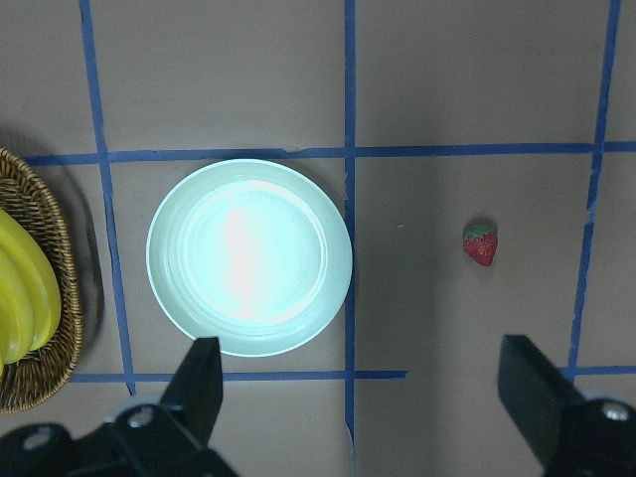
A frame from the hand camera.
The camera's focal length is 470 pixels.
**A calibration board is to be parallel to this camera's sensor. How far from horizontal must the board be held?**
14°

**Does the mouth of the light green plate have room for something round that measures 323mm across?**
no

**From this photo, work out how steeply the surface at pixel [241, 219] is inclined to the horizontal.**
1°

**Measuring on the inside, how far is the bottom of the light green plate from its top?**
15mm

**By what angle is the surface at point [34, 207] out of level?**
16°

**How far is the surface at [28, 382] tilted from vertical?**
53°

